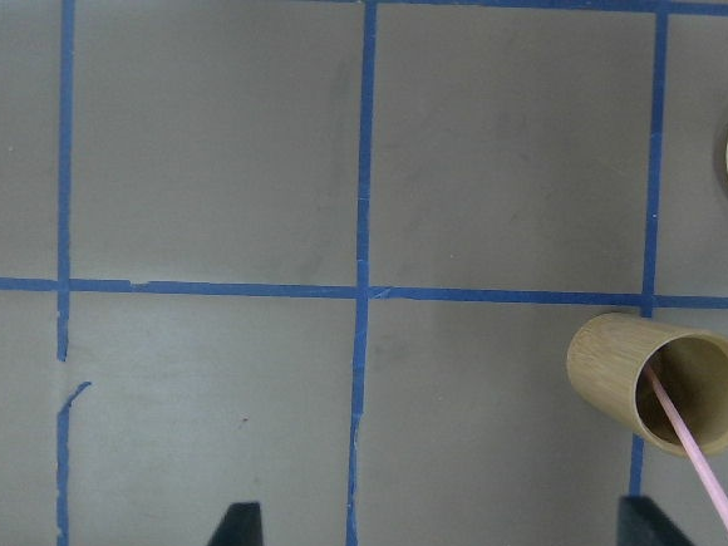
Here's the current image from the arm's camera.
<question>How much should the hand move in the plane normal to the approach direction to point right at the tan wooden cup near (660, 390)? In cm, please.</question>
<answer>You'd move 17.3 centimeters to the right and 3.1 centimeters down.</answer>
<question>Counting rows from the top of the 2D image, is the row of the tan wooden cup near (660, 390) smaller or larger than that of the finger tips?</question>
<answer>The row number is smaller for the tan wooden cup near (660, 390).</answer>
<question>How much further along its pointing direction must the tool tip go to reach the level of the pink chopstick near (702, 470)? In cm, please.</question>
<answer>18.4 centimeters from the fingertips.</answer>
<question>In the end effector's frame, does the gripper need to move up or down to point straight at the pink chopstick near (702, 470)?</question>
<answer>It's down.</answer>
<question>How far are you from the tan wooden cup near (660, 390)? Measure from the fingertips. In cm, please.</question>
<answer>29.9 centimeters from the fingertips.</answer>
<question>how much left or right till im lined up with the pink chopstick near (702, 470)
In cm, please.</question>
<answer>About 17.3 centimeters to the right.</answer>
